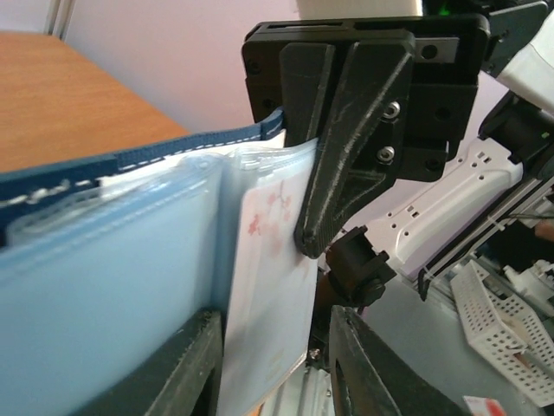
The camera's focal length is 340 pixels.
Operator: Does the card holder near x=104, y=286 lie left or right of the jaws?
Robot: left
